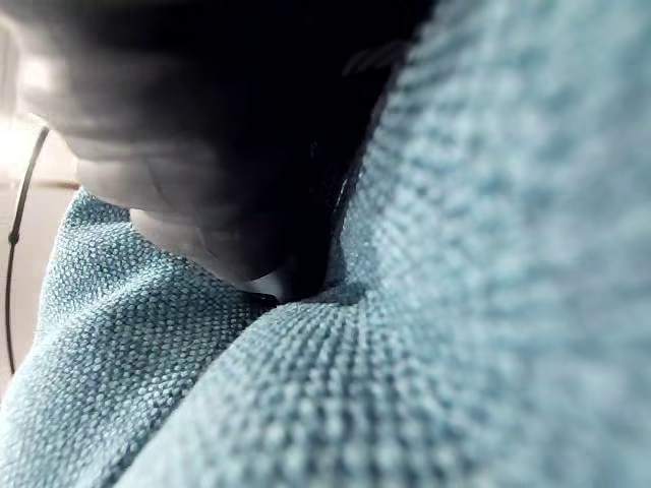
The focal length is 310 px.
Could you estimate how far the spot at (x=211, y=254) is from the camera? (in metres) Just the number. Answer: 0.062
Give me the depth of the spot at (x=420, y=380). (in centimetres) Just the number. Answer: 3.7
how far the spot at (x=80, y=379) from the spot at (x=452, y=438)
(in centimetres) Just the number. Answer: 7.0
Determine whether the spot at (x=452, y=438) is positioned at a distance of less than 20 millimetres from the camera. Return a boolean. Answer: false
